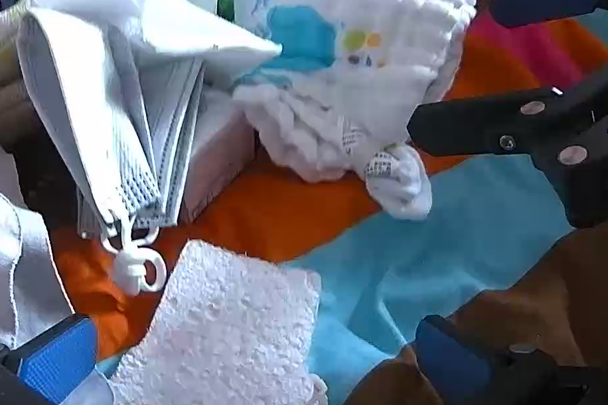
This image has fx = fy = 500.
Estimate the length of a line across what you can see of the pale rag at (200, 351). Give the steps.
Physical size ≈ 5.8 cm
Edges: (123, 356), (308, 346)
Size in pixels = √((308 − 123)² + (356 − 346)²) = 185 px
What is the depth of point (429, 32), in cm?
19.4
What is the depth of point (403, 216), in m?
0.194
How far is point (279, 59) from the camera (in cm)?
23.1
